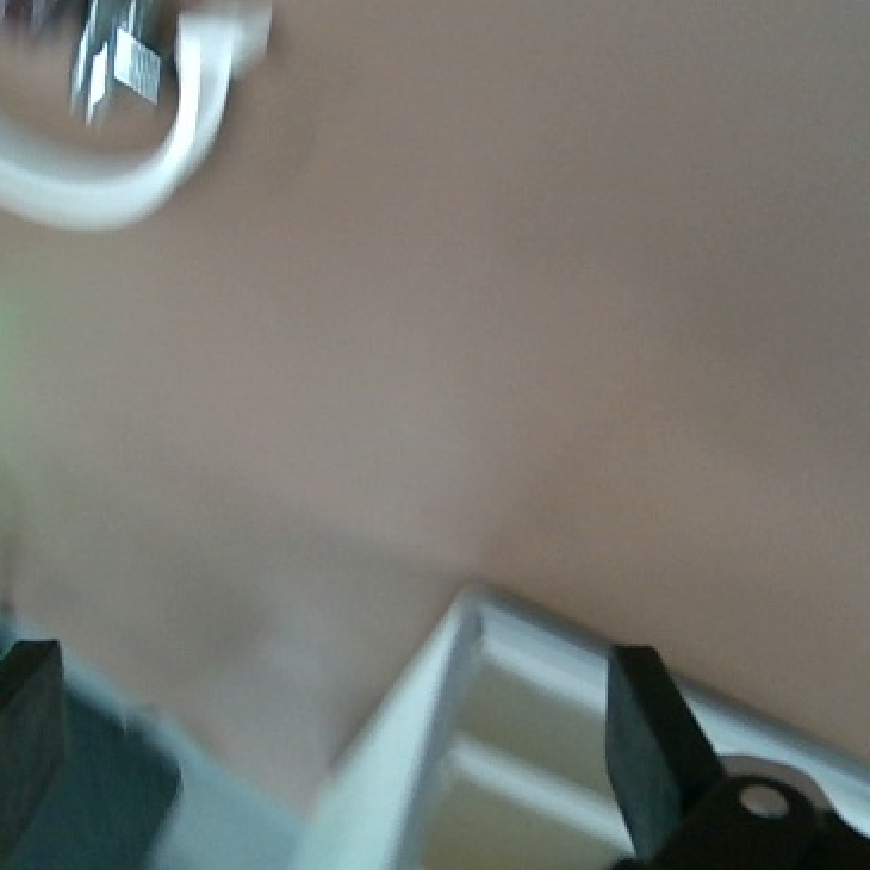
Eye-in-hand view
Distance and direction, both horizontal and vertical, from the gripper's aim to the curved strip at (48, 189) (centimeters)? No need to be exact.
14 centimetres to the left, then 11 centimetres up
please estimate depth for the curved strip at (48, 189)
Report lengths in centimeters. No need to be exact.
about 40 centimetres
